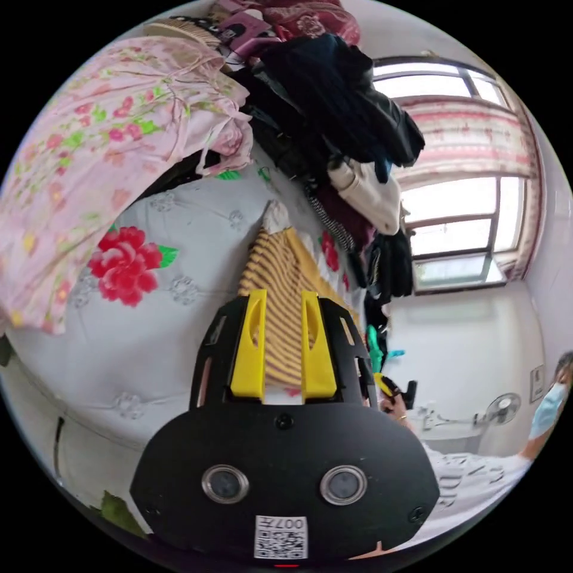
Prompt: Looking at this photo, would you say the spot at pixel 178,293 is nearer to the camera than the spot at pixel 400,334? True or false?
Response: true

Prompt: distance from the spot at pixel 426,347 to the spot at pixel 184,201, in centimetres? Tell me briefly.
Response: They're about 282.5 cm apart.

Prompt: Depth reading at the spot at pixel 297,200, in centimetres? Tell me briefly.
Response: Maybe 41.6 cm.

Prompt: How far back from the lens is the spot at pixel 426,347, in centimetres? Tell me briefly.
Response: Maybe 183.7 cm.

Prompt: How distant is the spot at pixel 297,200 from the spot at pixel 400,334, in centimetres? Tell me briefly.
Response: Best guess: 263.9 cm.

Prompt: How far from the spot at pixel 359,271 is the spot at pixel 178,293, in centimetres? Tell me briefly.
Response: About 77.7 cm apart.

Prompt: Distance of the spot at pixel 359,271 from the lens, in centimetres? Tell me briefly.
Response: Roughly 77.9 cm from the viewpoint.

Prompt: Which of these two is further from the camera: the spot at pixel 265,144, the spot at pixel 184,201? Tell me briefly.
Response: I'd go with the spot at pixel 265,144.

